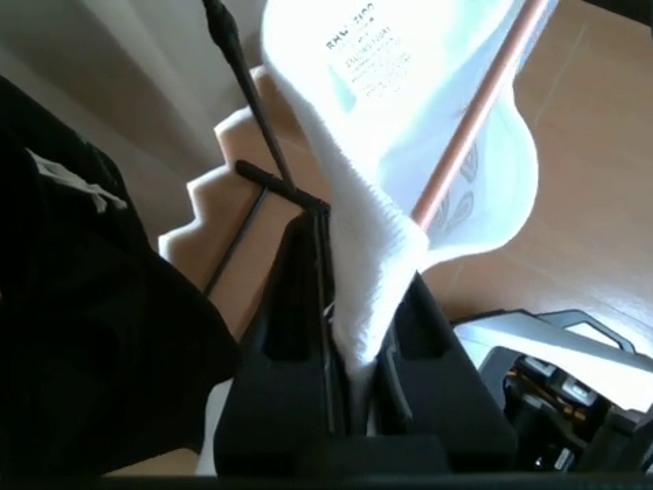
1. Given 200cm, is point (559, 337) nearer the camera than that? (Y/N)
Y
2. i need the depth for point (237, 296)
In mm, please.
1295
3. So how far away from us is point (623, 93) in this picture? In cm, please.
131.1
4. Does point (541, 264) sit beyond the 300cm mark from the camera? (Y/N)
N
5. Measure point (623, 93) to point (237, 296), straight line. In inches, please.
49.6
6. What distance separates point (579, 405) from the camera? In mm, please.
1005
